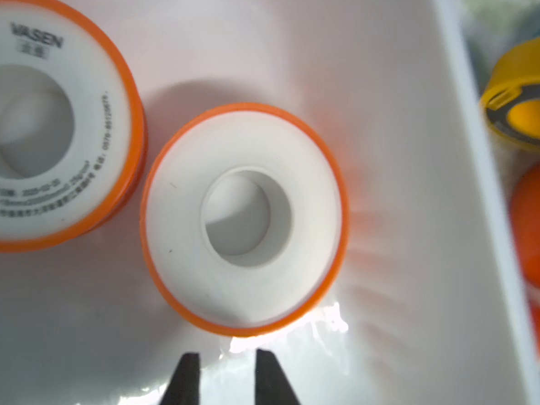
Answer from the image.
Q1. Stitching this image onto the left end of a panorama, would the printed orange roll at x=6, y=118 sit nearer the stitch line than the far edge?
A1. no

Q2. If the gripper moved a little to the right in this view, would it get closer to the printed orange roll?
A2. no

